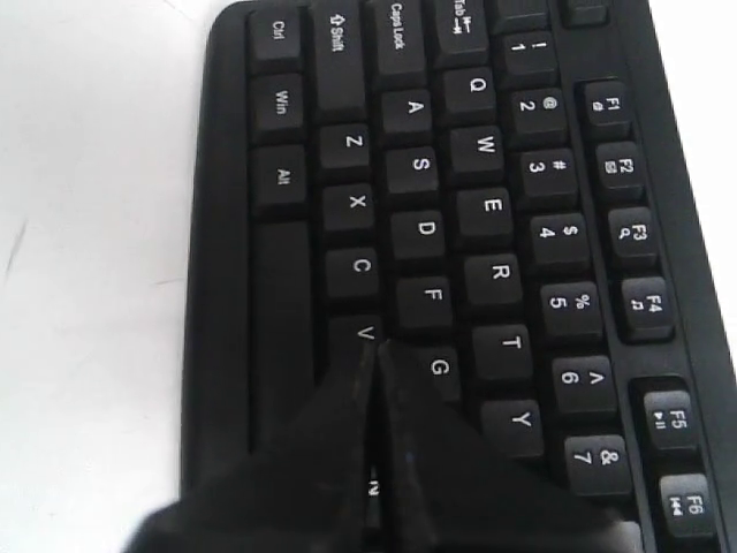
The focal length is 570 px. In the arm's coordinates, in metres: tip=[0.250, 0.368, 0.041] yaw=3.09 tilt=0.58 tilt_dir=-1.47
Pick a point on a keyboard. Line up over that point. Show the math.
Keyboard: pixel (451, 177)
Spot straight below the gripper: (380, 407)
Offset right in the image: about 0.019 m
Offset up in the image: about 0.063 m
Image right, in the arm's axes = (cos(yaw), sin(yaw)) = (cos(3.09), sin(3.09)) = (-0.999, 0.052)
Image up, in the arm's axes = (-sin(yaw), cos(yaw)) = (-0.052, -0.999)
Move = offset right * image right + offset up * image up = 0.019 * (-0.999, 0.052) + 0.063 * (-0.052, -0.999) = (-0.022, -0.062) m
New position = tip + move = (0.250, 0.368) + (-0.022, -0.062) = (0.228, 0.306) m
Distance to move = sqrt((-0.022)^2 + (-0.062)^2) = 0.066 m
Already lined up (within 0.02 m)? 0.066 >= 0.02, so no
